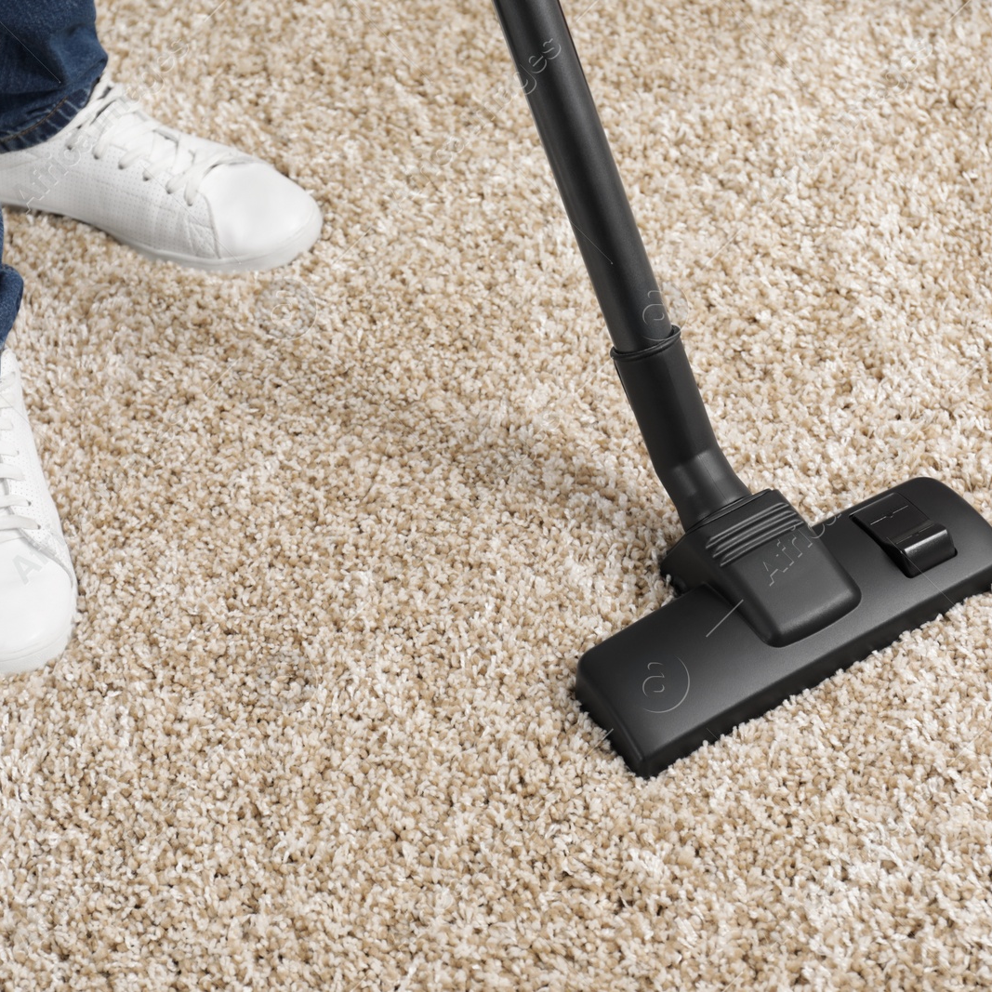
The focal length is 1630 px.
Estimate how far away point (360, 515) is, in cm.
102.0
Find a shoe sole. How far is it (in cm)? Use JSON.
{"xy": [214, 265], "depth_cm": 114.9}
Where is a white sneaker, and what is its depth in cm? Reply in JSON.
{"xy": [159, 188], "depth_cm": 113.7}
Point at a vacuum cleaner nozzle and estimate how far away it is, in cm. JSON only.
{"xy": [781, 613], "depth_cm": 89.0}
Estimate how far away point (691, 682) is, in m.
0.889
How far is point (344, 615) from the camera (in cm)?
97.8
